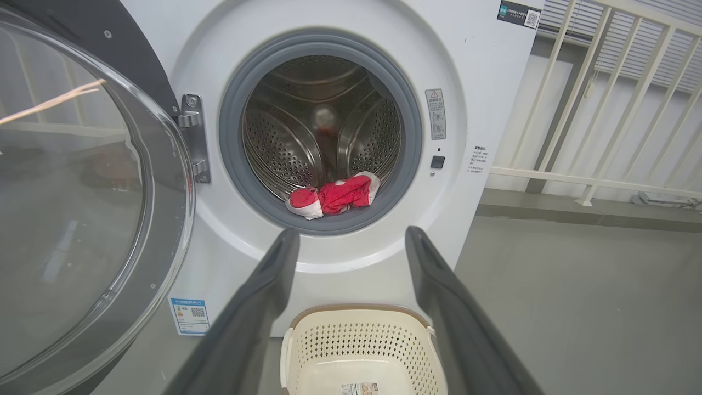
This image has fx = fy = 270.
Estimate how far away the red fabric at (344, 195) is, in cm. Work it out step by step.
Actual size ≈ 10.1 cm
Opposite edges: (320, 202), (368, 189)
Size in pixels = √((368 − 320)² + (202 − 189)²) = 50 px
Depth = focal length × actual size ÷ size in pixels = 270 × 10.1 ÷ 50 = 54.5 cm
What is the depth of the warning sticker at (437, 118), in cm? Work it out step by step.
Actual size ≈ 8.0 cm
Opposite edges: (433, 88), (440, 138)
Size in pixels = √((440 − 433)² + (138 − 88)²) = 50 px
Depth = focal length × actual size ÷ size in pixels = 270 × 8.0 ÷ 50 = 43.2 cm
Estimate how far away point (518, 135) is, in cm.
148.0
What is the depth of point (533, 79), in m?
1.365
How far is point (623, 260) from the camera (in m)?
1.172
